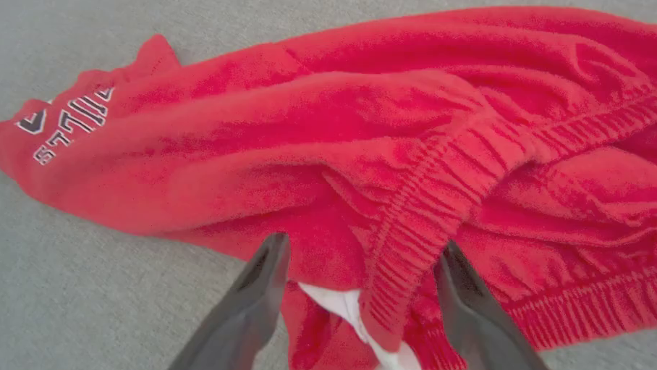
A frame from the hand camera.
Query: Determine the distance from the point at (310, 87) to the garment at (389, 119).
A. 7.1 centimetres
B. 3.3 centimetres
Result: B
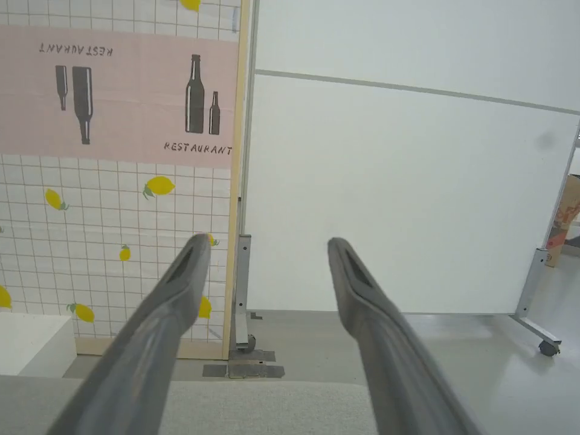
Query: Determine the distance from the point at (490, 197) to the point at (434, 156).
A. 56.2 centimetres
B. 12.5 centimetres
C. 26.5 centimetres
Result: C
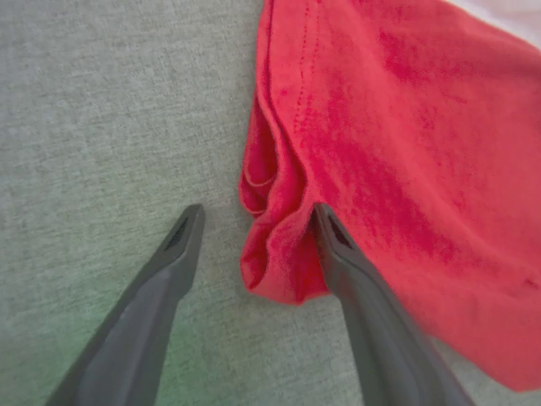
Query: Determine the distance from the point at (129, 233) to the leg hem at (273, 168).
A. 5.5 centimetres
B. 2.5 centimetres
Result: A
